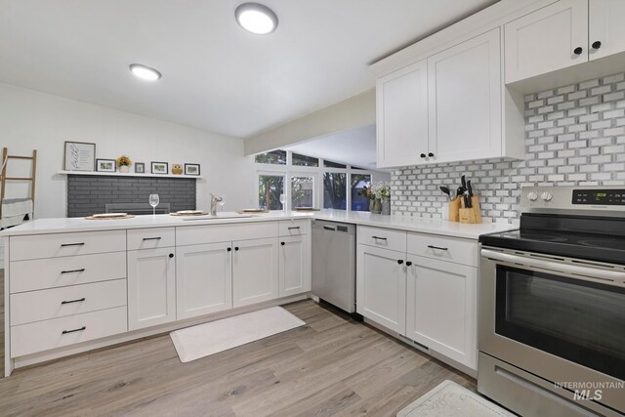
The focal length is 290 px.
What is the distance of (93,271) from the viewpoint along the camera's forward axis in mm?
2047

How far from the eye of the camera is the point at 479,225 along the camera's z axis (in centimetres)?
206

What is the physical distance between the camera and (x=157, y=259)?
7.46 ft

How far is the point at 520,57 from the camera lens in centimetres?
172

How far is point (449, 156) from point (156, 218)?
2.46m

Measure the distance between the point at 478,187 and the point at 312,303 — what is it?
188cm

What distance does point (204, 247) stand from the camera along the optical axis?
2467 millimetres

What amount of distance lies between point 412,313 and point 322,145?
14.4 ft

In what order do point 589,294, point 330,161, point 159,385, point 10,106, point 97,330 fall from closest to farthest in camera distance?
point 589,294, point 159,385, point 97,330, point 10,106, point 330,161

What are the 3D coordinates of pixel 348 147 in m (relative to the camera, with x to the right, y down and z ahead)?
(0.73, -1.23, 5.96)

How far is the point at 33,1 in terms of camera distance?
2.32 m

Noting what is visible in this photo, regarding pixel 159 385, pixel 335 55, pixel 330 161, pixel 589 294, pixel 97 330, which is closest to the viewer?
pixel 589 294

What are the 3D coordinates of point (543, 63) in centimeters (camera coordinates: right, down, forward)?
(128, -80, 163)

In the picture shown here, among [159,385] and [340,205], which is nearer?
[159,385]

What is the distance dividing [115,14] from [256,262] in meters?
2.37

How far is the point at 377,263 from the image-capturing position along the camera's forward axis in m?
2.30

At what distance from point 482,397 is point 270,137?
15.0 feet

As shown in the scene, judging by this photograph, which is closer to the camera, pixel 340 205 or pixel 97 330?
pixel 97 330

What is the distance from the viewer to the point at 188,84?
11.8 ft

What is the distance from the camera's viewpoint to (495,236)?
1.53 m

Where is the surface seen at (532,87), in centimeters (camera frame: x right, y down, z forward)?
(138, -76, 183)

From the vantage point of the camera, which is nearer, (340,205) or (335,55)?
(335,55)

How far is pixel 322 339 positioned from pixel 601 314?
1633 mm
